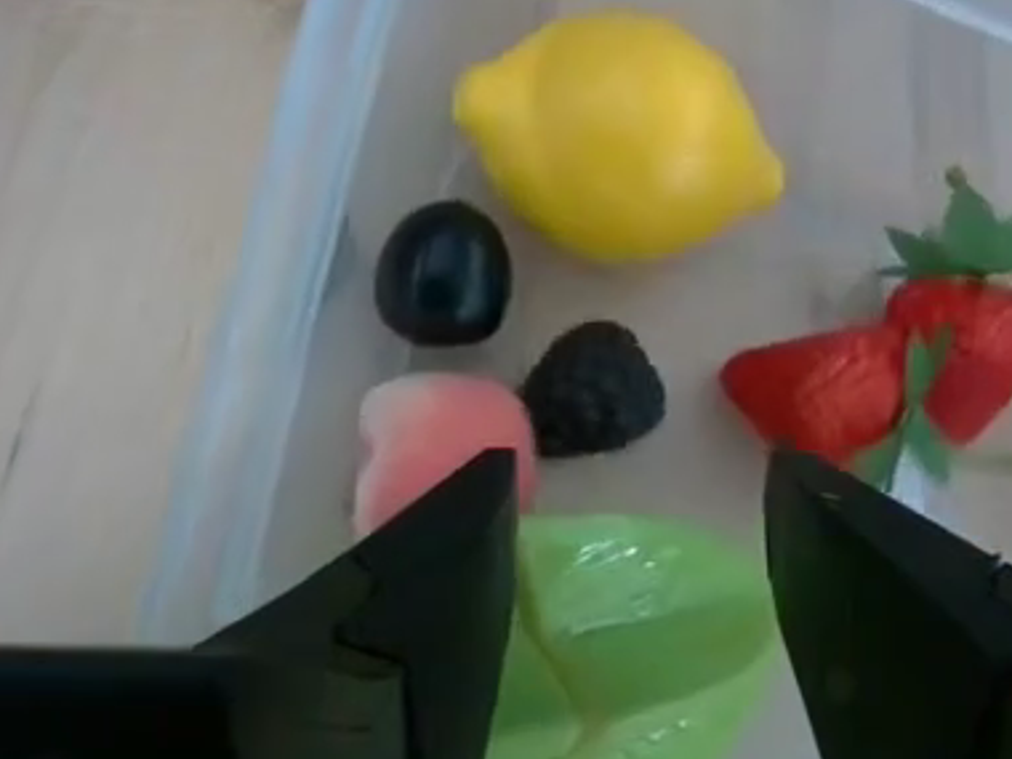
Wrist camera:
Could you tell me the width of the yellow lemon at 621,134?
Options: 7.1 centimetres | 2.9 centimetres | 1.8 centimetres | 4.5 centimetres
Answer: 4.5 centimetres
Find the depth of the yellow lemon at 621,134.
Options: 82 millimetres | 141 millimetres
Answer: 141 millimetres
